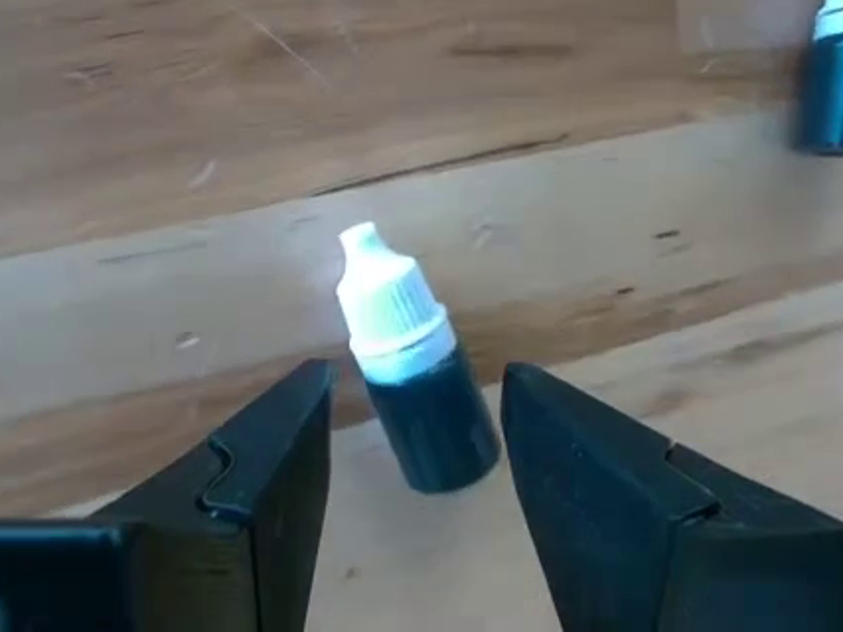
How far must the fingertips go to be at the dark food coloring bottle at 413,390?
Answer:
Something like 0.003m.
